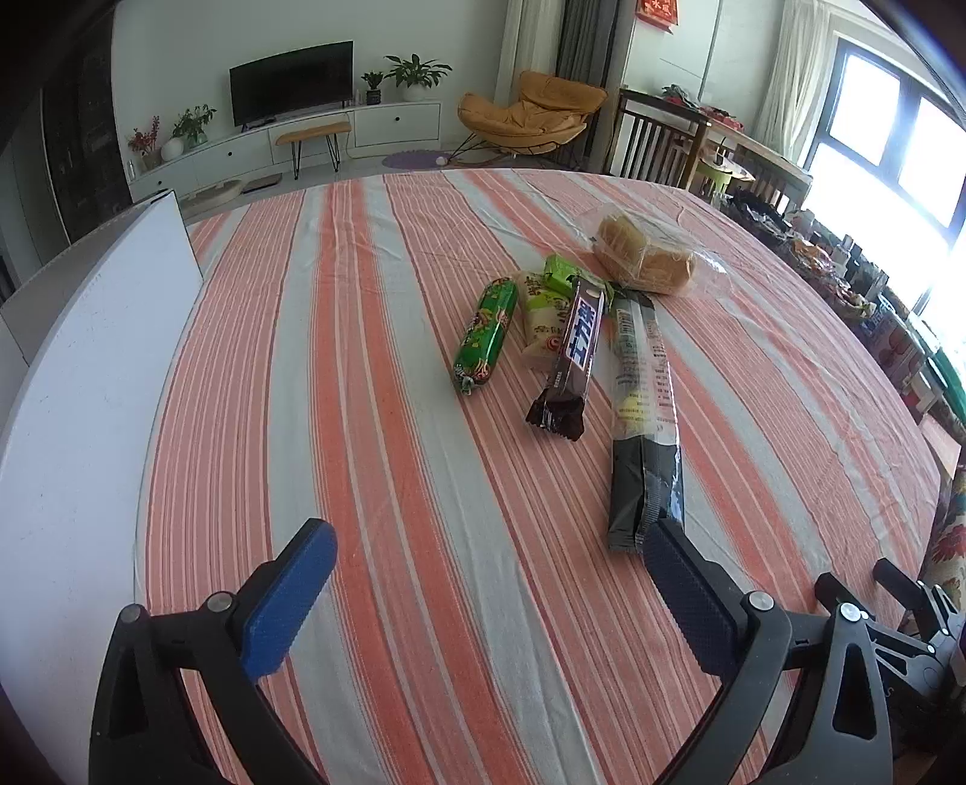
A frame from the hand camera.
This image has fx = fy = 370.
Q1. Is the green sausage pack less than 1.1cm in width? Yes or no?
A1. no

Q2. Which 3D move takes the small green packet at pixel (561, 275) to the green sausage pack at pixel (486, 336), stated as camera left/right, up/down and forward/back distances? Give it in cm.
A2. left: 5.3cm, down: 5.7cm, back: 5.1cm

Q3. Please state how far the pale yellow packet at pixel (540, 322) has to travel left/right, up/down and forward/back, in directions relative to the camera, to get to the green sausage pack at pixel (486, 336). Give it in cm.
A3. left: 3.3cm, down: 1.3cm, back: 2.1cm

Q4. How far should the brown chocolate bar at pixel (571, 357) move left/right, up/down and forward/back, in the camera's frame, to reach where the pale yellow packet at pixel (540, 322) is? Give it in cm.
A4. left: 1.2cm, up: 2.6cm, forward: 3.3cm

